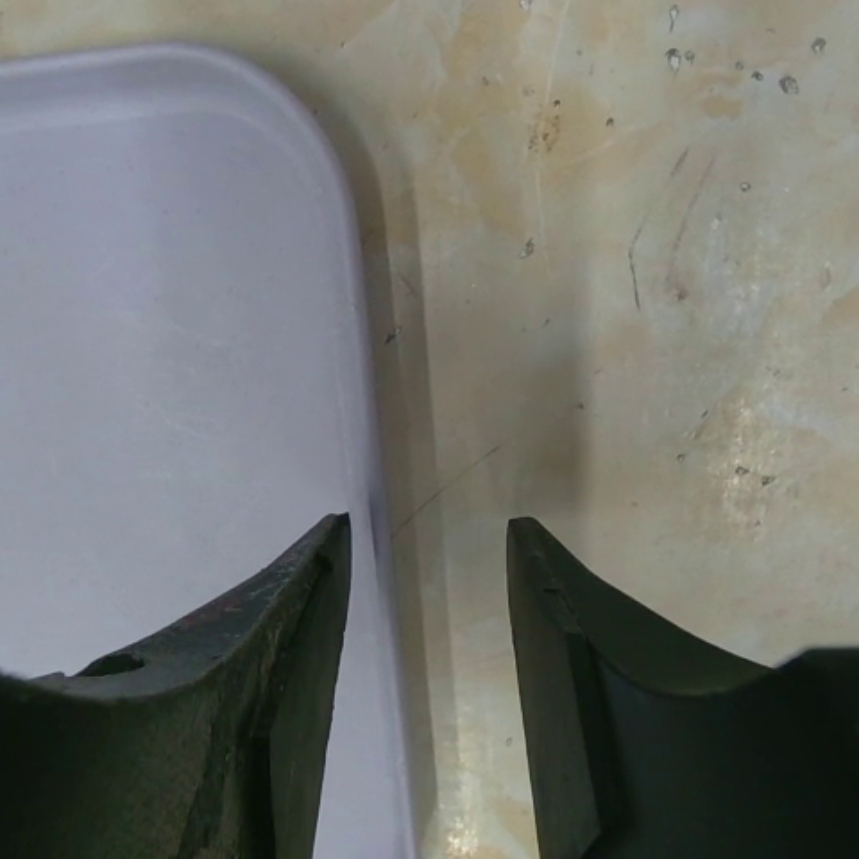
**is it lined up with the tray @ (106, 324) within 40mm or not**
No.

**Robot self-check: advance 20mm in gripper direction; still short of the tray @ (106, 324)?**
Yes.

